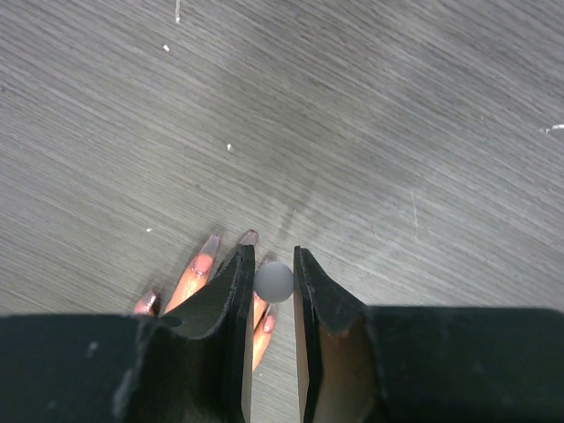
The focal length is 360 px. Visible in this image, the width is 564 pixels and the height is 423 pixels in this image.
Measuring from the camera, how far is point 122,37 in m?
0.174

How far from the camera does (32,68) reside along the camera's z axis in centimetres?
18.5

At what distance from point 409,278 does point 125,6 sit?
0.669 feet

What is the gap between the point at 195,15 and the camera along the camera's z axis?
167 millimetres

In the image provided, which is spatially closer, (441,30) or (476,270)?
(441,30)

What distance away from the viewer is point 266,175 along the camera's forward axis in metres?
0.193

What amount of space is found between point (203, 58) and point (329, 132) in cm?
7.1

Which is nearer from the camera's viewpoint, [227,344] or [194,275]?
[227,344]

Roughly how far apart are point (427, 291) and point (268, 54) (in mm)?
156

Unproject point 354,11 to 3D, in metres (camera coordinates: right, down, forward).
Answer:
(0.032, -0.089, 0.159)

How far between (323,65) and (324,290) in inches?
4.58

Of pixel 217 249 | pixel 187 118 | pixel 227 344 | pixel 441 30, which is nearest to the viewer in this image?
pixel 227 344

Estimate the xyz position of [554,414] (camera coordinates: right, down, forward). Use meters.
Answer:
(0.022, 0.016, 0.029)

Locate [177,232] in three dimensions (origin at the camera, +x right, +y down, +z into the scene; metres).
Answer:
(-0.062, 0.012, 0.212)

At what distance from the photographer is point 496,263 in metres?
0.196

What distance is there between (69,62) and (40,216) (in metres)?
0.097

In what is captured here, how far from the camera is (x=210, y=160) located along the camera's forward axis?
19.3cm

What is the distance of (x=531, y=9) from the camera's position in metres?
0.151

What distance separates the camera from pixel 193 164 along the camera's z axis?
195 mm

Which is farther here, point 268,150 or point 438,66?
point 268,150

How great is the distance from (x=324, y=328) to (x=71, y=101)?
19.1cm

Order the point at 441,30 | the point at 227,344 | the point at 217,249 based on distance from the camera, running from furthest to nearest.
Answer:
1. the point at 217,249
2. the point at 441,30
3. the point at 227,344

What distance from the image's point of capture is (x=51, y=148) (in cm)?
20.1
